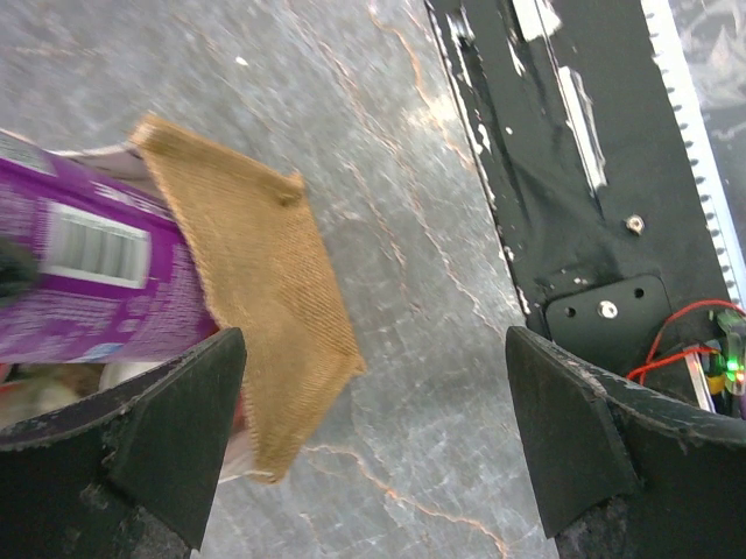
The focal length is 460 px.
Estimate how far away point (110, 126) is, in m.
0.321
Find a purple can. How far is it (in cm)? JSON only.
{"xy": [118, 294], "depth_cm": 13.9}
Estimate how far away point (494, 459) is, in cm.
30.0
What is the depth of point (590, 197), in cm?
27.3
